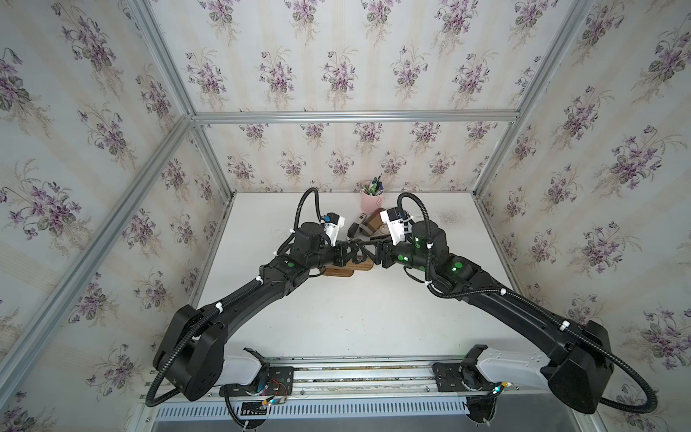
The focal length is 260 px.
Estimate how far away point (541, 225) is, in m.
0.91
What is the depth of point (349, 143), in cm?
107.4
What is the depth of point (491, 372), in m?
0.62
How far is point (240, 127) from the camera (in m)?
1.00
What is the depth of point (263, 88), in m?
0.90
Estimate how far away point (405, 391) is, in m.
0.73
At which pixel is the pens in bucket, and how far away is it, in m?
(375, 187), 1.069 m
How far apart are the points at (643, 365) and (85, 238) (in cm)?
128.3
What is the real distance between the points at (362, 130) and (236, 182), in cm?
61.6
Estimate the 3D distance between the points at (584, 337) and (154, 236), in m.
1.03
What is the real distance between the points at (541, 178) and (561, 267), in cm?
29.5
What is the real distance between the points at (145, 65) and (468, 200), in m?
1.27
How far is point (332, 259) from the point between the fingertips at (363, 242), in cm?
9.9
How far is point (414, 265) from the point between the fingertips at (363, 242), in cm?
16.6
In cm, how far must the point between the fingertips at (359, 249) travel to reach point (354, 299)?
21.7
